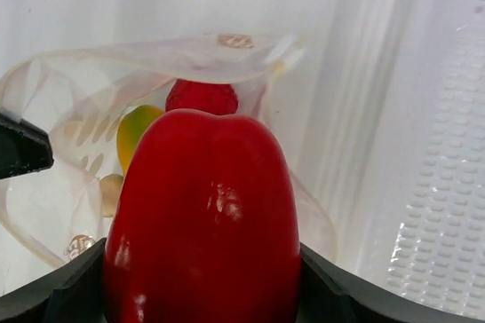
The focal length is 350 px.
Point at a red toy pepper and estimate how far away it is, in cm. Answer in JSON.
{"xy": [202, 251], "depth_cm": 10.1}
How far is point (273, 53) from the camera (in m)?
0.344
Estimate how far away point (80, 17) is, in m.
0.417
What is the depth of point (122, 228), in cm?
10.6
